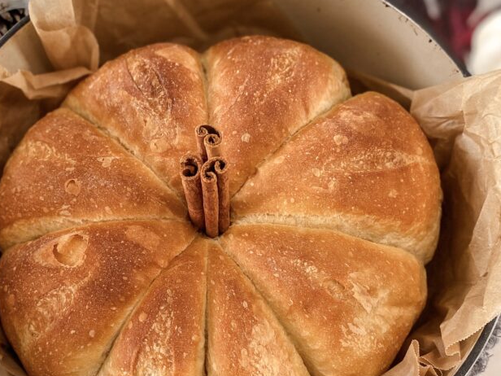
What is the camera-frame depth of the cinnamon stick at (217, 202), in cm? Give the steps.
Edges: (211, 159), (219, 236)
Real size across the view ≈ 3.3 cm
Size in pixels = sqrt((219 - 211)^2 + (236 - 159)^2) = 77 px
Focal length ≈ 840 px
Depth = focal length * real size / size in pixels = 840 * 3.3 / 77 = 36.0 cm
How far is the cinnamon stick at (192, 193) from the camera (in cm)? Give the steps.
Edges: (191, 155), (196, 227)
Real size across the view ≈ 3.1 cm
Size in pixels = sqrt((196 - 191)^2 + (227 - 155)^2) = 72 px
Depth = focal length * real size / size in pixels = 840 * 3.1 / 72 = 36.2 cm
